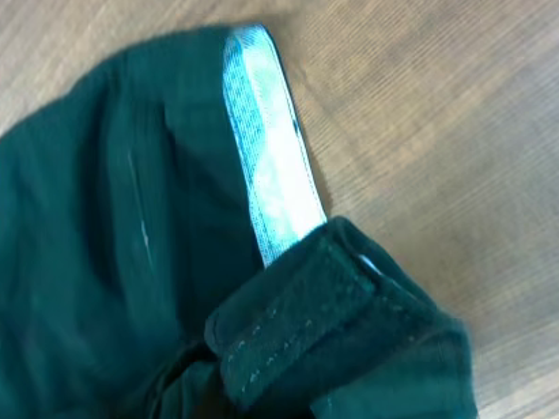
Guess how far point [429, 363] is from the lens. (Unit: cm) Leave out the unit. 21.9
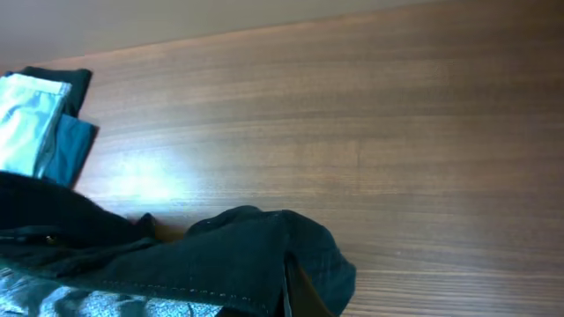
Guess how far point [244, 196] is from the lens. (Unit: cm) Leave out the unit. 52.1
